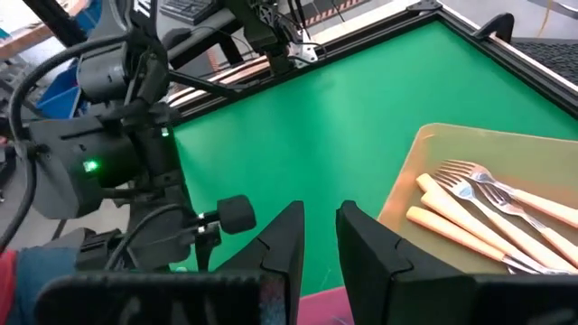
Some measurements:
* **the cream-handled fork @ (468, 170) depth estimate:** 14.9 inches
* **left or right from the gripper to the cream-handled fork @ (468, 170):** Right
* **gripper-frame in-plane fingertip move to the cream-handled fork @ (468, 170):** 8.5 inches right / 3.3 inches down
